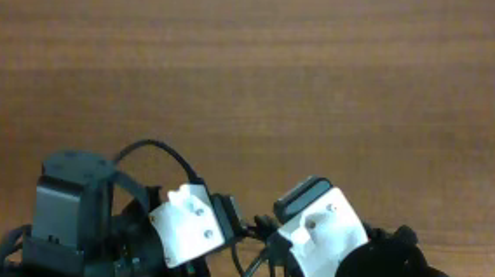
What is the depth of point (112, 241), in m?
0.665
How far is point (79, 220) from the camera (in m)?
0.597
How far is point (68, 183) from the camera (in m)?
0.587
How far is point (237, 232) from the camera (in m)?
0.755
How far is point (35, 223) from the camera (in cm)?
60.2
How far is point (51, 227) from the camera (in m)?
0.600
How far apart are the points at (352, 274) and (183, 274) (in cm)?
23.4
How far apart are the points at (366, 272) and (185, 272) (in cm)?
24.1
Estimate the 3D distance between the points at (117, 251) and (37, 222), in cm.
9.1
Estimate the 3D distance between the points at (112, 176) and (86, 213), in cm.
3.5
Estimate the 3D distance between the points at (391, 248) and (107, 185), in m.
0.238
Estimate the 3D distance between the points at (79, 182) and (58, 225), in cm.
3.7
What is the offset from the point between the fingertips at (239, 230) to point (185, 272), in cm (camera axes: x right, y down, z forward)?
-4.7, 3.5, -8.8
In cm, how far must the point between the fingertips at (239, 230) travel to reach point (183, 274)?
10.9
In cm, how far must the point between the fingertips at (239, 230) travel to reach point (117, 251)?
14.5
